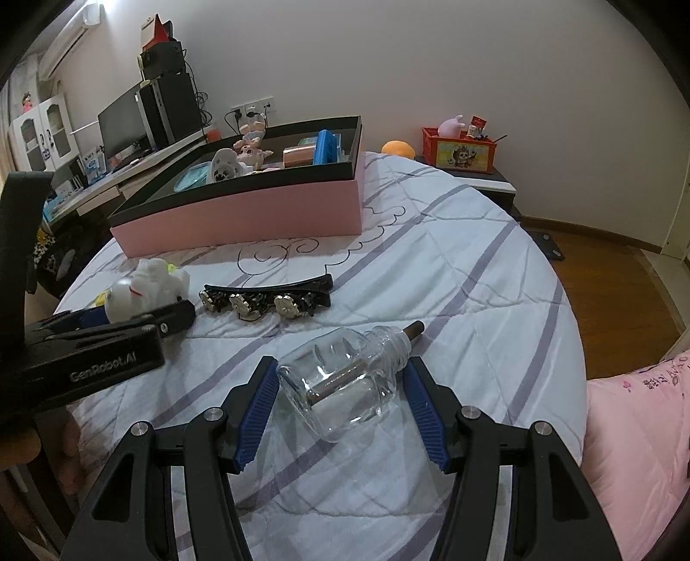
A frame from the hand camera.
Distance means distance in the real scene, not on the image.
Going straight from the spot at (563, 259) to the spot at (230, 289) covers 168.1 cm.
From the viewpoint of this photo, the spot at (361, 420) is 10.3 cm away.
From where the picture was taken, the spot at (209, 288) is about 16.4 cm away.
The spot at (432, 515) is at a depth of 7.1 cm.
